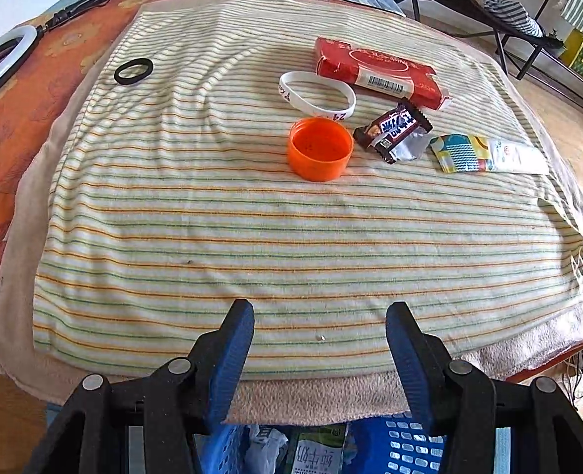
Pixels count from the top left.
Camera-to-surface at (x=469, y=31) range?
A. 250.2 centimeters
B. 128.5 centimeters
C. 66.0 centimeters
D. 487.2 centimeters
B.

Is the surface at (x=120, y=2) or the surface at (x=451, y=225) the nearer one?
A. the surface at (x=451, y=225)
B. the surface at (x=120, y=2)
A.

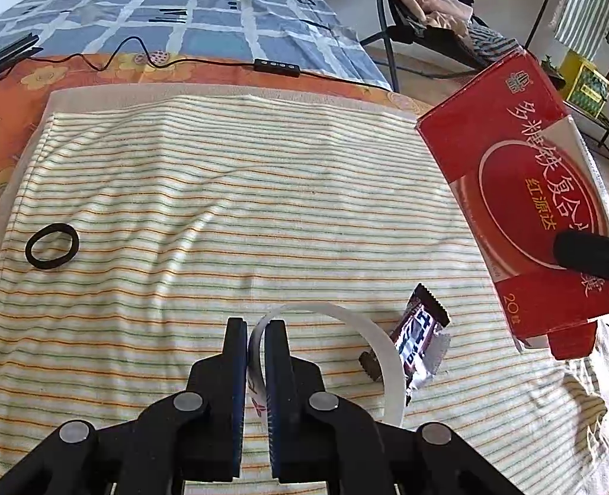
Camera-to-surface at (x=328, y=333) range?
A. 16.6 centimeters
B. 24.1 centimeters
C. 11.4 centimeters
B.

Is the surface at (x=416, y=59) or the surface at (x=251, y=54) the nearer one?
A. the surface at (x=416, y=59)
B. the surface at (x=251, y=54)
B.

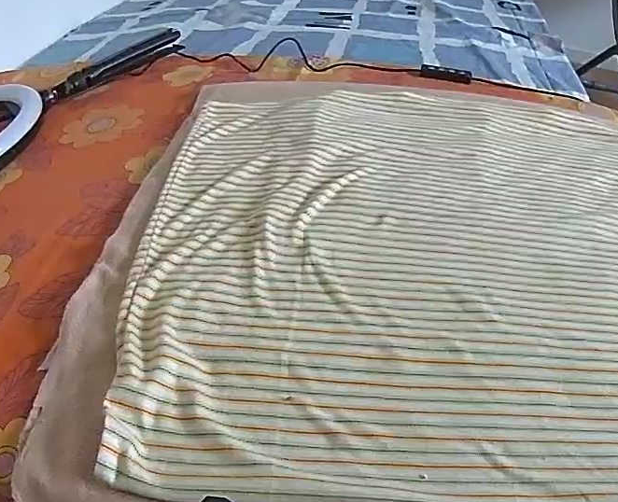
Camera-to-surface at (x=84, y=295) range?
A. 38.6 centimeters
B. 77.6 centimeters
A.

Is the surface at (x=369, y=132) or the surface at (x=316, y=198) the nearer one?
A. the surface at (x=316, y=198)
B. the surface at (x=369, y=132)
A.

